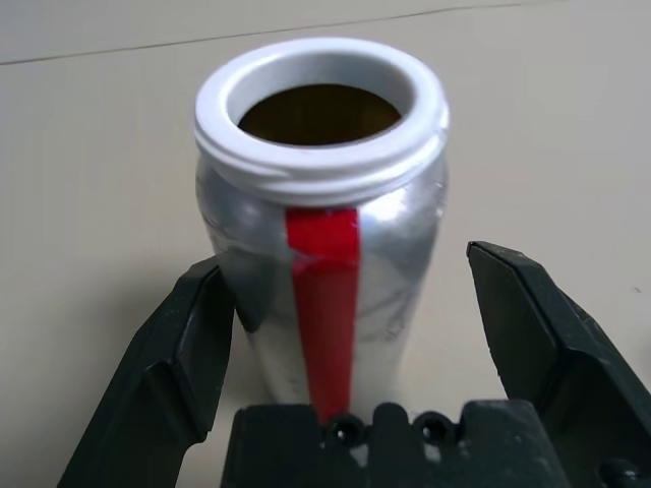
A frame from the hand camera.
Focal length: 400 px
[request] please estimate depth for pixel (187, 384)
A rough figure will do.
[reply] 0.08 m
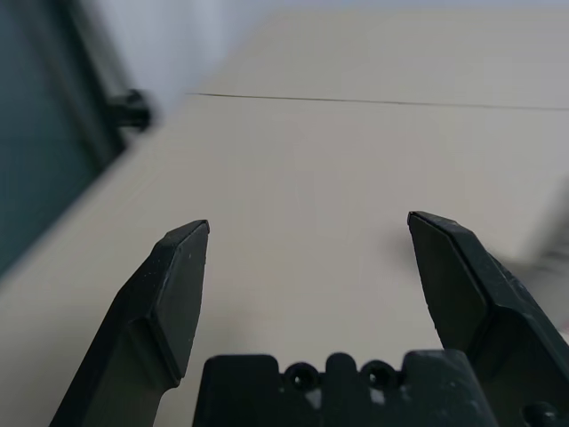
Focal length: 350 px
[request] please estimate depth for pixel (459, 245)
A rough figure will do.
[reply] 0.09 m
